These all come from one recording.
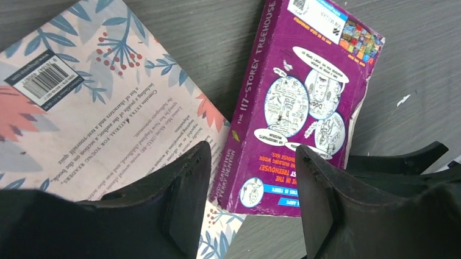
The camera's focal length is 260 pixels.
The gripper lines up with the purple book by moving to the right.
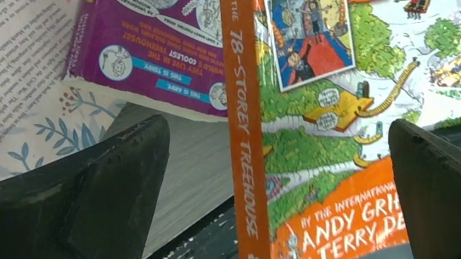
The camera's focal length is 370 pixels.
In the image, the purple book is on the left.
